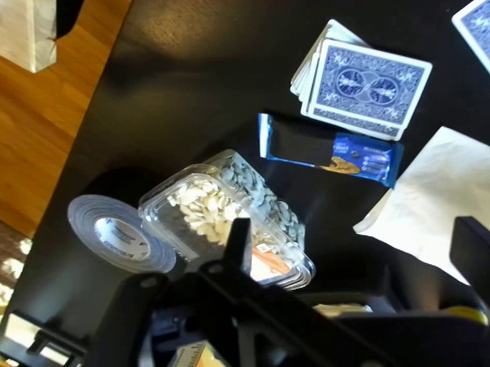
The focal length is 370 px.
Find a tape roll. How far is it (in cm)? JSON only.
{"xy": [105, 220], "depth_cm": 49.4}
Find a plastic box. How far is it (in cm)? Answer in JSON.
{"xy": [216, 192], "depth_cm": 37.4}
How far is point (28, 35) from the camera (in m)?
0.34
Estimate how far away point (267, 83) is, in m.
0.35
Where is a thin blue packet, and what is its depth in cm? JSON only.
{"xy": [307, 143], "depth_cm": 36.6}
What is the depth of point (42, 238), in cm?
66.5
